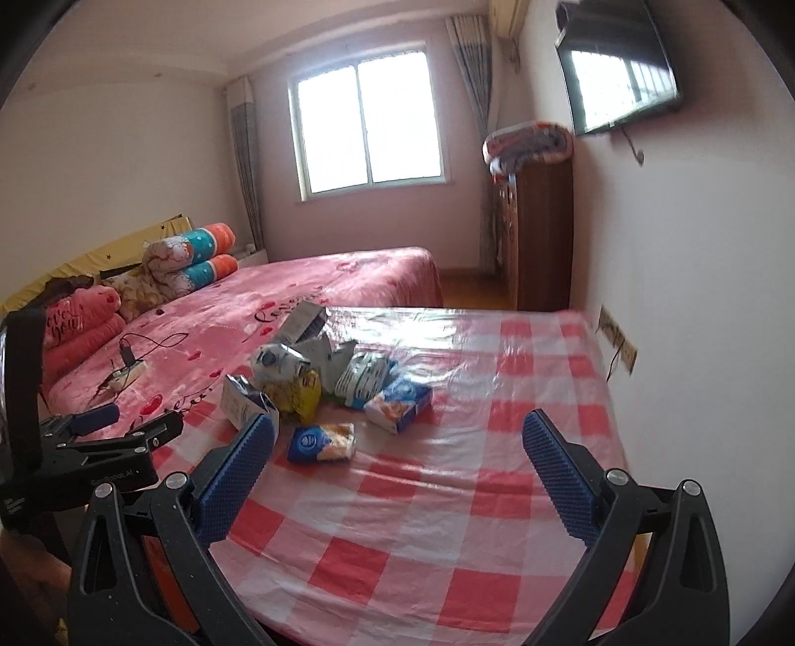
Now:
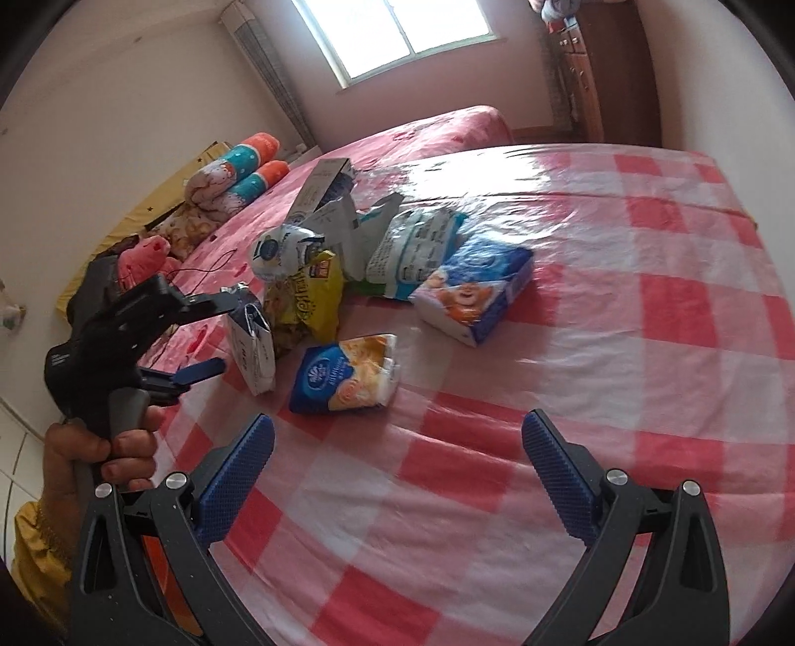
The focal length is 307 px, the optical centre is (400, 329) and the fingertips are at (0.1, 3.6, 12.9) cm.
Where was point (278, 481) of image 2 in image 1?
[280, 500]
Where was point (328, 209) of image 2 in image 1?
[312, 343]
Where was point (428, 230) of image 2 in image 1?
[374, 369]
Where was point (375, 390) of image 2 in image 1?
[345, 450]
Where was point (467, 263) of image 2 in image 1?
[395, 392]
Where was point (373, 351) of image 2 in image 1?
[341, 431]
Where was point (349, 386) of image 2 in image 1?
[330, 447]
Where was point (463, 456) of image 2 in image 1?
[393, 481]
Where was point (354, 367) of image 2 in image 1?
[331, 438]
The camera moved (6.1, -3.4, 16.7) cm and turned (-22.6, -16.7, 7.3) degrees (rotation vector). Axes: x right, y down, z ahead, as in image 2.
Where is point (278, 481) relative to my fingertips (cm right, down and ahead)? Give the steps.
Match in image 1: (280, 500)
Lens distortion: significant, but it mostly cancels in the depth
Corrected for the turn = (280, 500) rotated by (22.6, 16.7, -7.3) degrees = (395, 365)
Disparity in x = 395 − 278 = 117 px
Pixels from centre = 395 − 400 = -5 px
Depth = (focal length × move right − pixels from centre × move ahead) / disparity = (307 × 6.1 − (-5) × 16.7) / 117 = (1872.7 − (-83.5)) / 117 = 1956.2 / 117 = 16.7 cm
Right of the camera ≈ -7.8 cm
Down from the camera ≈ 9.7 cm
From the fingertips = (right, down, depth) − fingertips = (-7.8, 9.7, 16.7) − (0.1, 3.6, 12.9) = (-7.9, 6.1, 3.8) cm
Is that point where the fingertips would close? no
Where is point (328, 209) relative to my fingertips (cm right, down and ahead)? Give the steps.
Match in image 1: (312, 343)
Lens distortion: small
Corrected for the turn = (312, 343) rotated by (22.6, 16.7, -7.3) degrees = (397, 225)
Disparity in x = 397 − 328 = 69 px
Pixels from centre = 397 − 400 = -3 px
Depth = (focal length × move right − pixels from centre × move ahead) / disparity = (307 × 6.1 − (-3) × 16.7) / 69 = (1872.7 − (-50.1)) / 69 = 1922.8 / 69 = 27.9 cm
Right of the camera ≈ -7.0 cm
Down from the camera ≈ -11.7 cm
From the fingertips = (right, down, depth) − fingertips = (-7.0, -11.7, 27.9) − (0.1, 3.6, 12.9) = (-7.1, -15.3, 15.0) cm
Is that point where the fingertips would close? no
